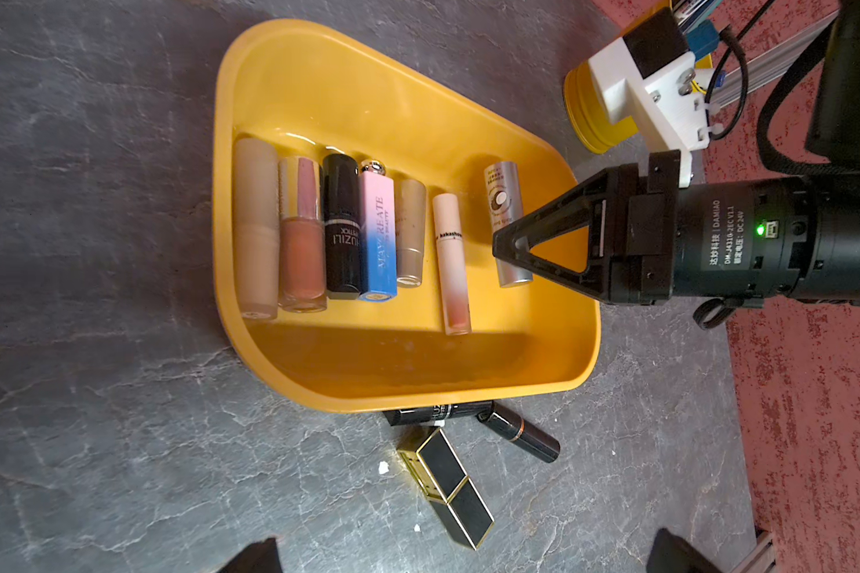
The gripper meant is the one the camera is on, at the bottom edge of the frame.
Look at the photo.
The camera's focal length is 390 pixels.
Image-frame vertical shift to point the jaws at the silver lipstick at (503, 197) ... Up.
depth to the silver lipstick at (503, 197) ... 10.1 inches.
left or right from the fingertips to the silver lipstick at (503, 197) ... Right.
